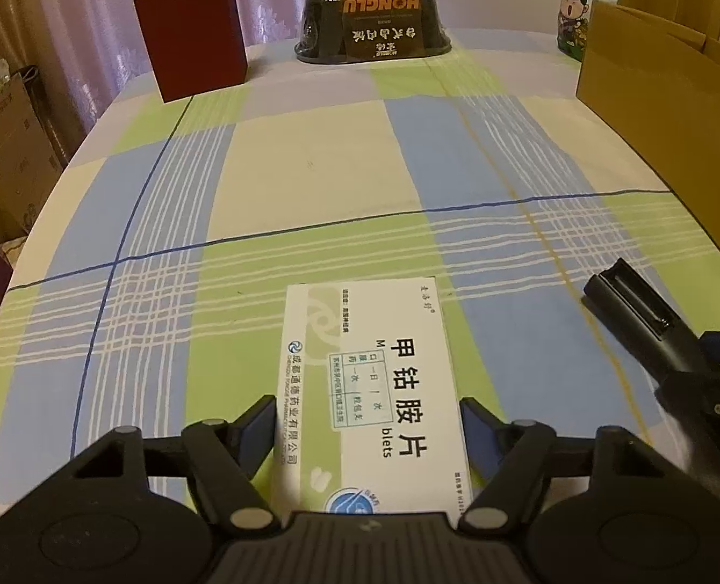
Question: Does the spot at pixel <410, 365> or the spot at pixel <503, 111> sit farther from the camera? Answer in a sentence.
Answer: Of the spot at pixel <410, 365> and the spot at pixel <503, 111>, the one farther from the camera is the spot at pixel <503, 111>.

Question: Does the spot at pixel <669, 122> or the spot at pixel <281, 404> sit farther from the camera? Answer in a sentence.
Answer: Of the spot at pixel <669, 122> and the spot at pixel <281, 404>, the one farther from the camera is the spot at pixel <669, 122>.

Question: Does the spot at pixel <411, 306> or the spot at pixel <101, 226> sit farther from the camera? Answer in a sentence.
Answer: Of the spot at pixel <411, 306> and the spot at pixel <101, 226>, the one farther from the camera is the spot at pixel <101, 226>.

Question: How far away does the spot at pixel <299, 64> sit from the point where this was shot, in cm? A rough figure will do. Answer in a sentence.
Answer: Relative to the camera, the spot at pixel <299, 64> sits at a depth of 45 cm.

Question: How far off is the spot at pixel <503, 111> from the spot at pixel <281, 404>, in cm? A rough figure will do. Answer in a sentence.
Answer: As the crow flies, the spot at pixel <281, 404> to the spot at pixel <503, 111> is 34 cm.

